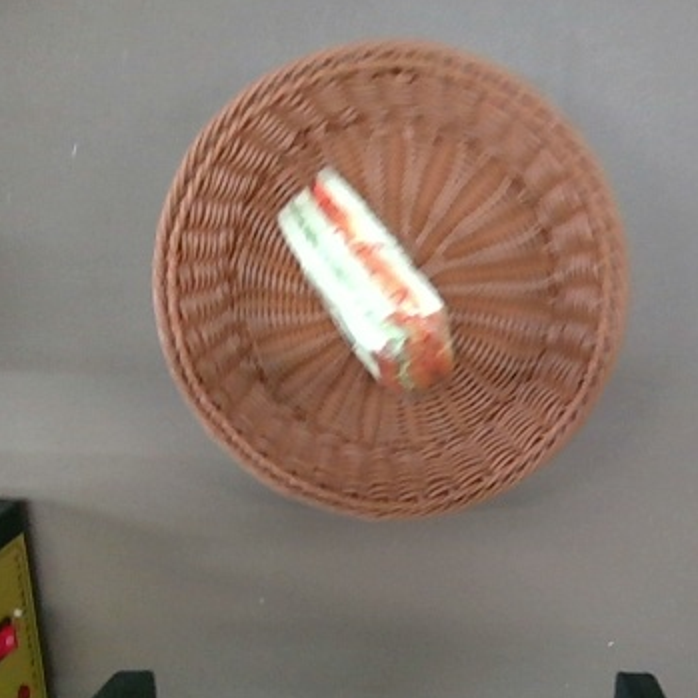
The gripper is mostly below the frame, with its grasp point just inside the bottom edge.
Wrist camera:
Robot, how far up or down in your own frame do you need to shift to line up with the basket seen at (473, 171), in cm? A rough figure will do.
17 centimeters up

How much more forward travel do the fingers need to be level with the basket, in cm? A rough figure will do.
approx. 37 centimeters

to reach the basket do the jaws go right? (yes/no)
yes

